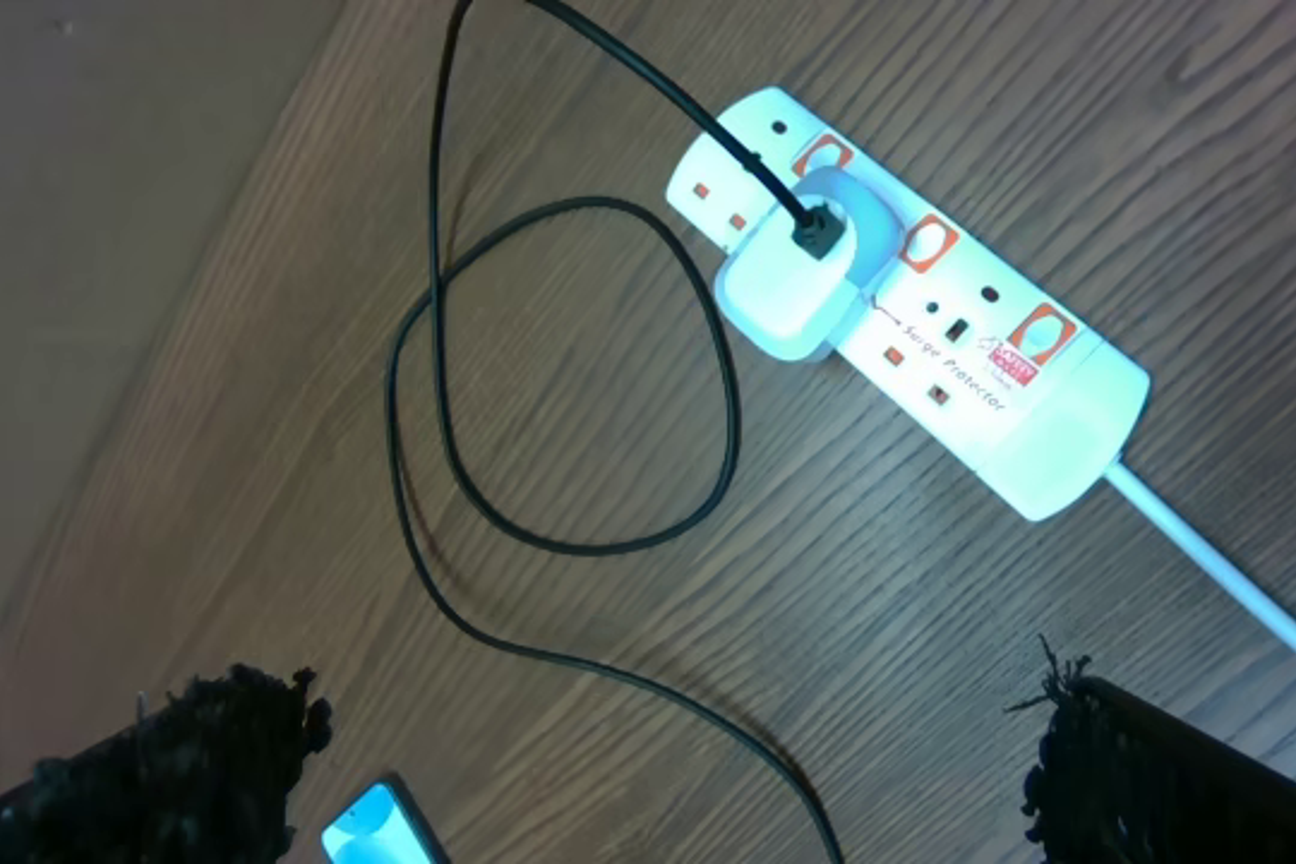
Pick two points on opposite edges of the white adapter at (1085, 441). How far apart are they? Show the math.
Actual size: about 6.4 cm
Endpoints: (1027, 517), (1140, 371)
Size in the image = sqrt((1140 - 1027)^2 + (517 - 371)^2) = 185 px
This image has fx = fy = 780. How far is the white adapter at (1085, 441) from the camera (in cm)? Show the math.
Depth = focal length * actual size / size in the image = 780 * 6.4 / 185 = 27.0 cm
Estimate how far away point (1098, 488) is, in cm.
29.2
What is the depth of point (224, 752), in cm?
7.9
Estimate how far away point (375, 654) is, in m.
0.451
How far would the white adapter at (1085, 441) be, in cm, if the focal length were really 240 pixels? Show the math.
Depth = focal length * actual size / size in the image = 240 * 6.4 / 185 = 8.3 cm
